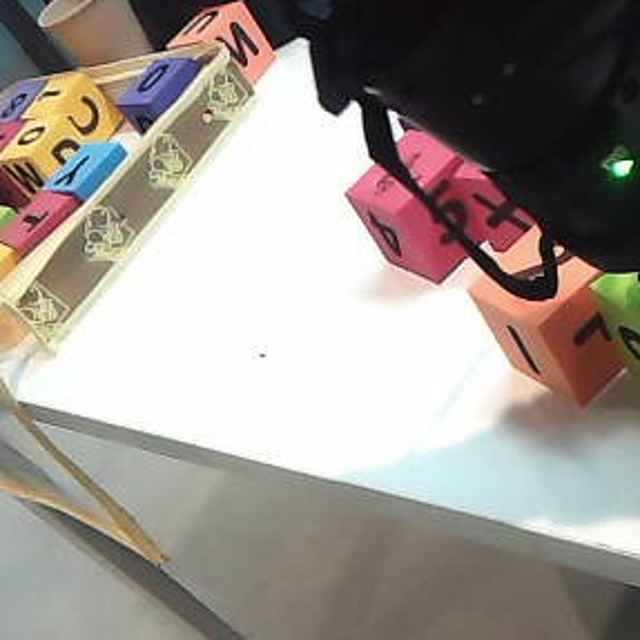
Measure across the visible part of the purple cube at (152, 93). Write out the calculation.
Actual size ≈ 6.1 cm
Endpoints: (129, 117), (187, 58)
Size in pixels = sqrt((187 - 129)^2 + (117 - 58)^2) = 83 px
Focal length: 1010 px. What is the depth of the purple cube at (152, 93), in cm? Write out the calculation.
Distance = focal length * actual size / size in pixels = 1010 * 6.1 / 83 = 74.2 cm
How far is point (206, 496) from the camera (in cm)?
174.2
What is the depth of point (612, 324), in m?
0.395
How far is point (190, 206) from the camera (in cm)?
72.4
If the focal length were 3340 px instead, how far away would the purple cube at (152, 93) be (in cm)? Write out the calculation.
Distance = focal length * actual size / size in pixels = 3340 * 6.1 / 83 = 245.5 cm
